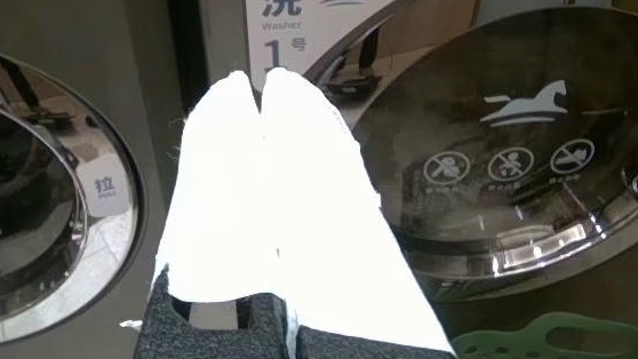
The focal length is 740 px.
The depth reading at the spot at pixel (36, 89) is 72.1 centimeters.
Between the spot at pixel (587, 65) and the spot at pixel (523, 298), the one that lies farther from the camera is the spot at pixel (523, 298).
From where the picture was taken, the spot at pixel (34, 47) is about 68.0 centimeters away.
